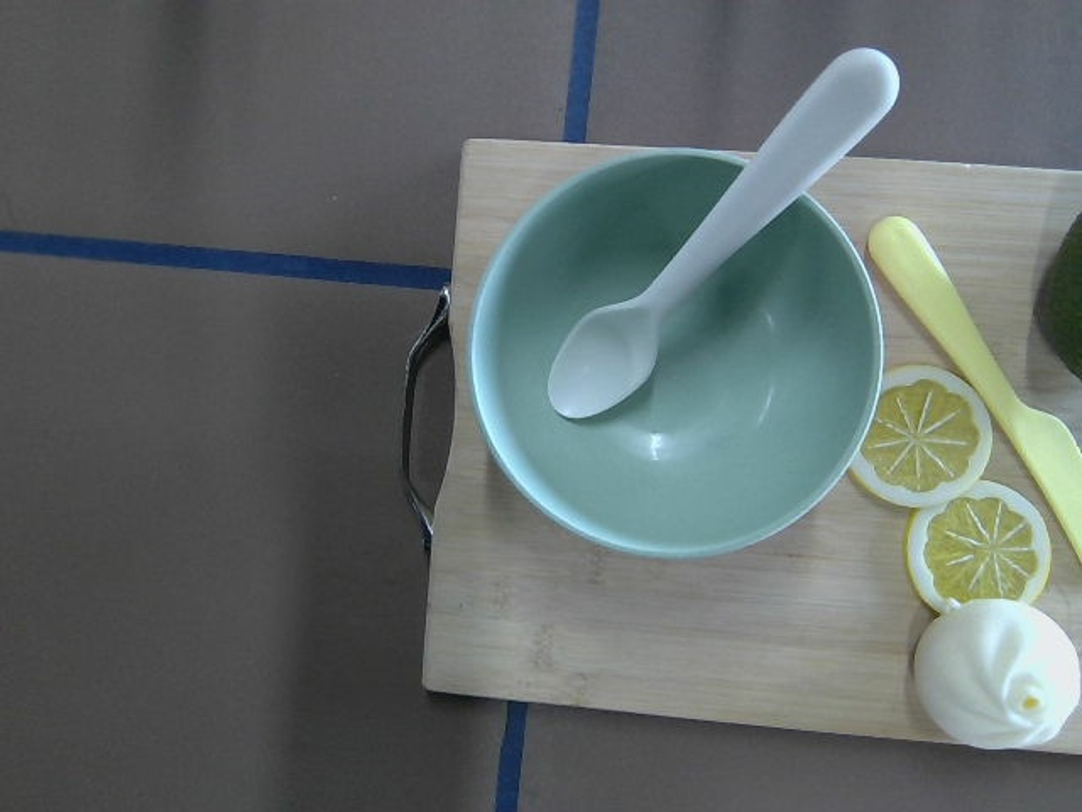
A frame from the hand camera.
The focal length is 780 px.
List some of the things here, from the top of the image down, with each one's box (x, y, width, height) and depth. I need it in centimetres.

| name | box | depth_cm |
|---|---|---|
| white spoon | [548, 47, 351, 371] | 29.7 |
| wooden cutting board | [423, 140, 659, 601] | 32.8 |
| light green bowl | [468, 151, 415, 407] | 29.8 |
| yellow plastic knife | [867, 217, 215, 343] | 32.1 |
| lemon slice | [850, 365, 142, 143] | 32.4 |
| lemon slice | [906, 480, 146, 132] | 32.3 |
| white cream swirl | [915, 599, 165, 150] | 29.5 |

